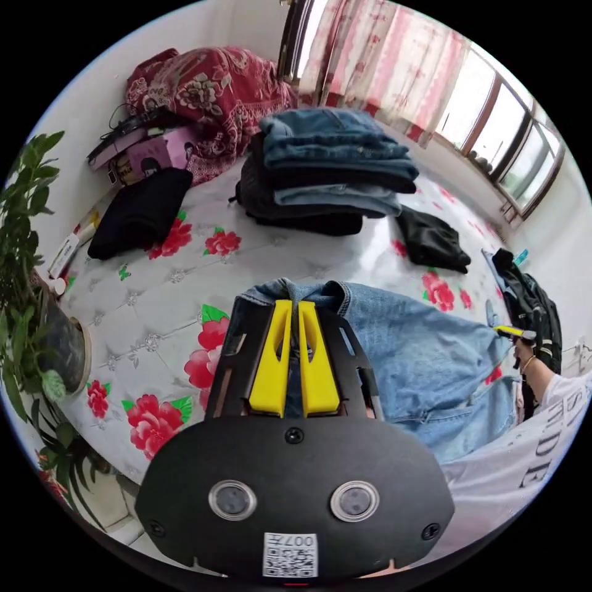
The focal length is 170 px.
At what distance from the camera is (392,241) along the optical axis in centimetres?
48.3

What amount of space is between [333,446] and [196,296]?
1.166 ft

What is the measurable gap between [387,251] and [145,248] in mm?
683

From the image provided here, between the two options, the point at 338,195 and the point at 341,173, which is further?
the point at 338,195

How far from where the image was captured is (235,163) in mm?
576

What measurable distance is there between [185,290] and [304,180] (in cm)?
31.8

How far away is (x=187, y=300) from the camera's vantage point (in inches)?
12.29

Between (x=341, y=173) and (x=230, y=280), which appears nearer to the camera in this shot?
(x=341, y=173)

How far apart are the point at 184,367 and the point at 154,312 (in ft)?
0.448

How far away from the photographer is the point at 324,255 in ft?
1.344

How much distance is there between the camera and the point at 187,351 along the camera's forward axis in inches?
10.75

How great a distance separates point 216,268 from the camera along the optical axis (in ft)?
1.155

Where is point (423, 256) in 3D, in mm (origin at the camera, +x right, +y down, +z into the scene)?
(373, -128, 424)

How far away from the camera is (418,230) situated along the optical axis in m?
0.452

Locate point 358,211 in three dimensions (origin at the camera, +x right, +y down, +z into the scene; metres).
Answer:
(0.137, -0.198, 0.345)

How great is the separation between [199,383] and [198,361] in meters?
0.040

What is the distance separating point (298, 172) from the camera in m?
0.252

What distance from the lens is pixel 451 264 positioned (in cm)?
43.5

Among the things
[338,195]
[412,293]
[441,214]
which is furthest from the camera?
[441,214]

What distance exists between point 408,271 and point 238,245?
46.6cm

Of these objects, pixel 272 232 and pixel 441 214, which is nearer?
pixel 272 232

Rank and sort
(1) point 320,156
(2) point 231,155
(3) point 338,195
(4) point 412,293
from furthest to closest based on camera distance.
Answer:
(2) point 231,155
(4) point 412,293
(3) point 338,195
(1) point 320,156

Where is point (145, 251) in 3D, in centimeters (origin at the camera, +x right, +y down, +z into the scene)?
(-40.3, -12.8, 34.3)
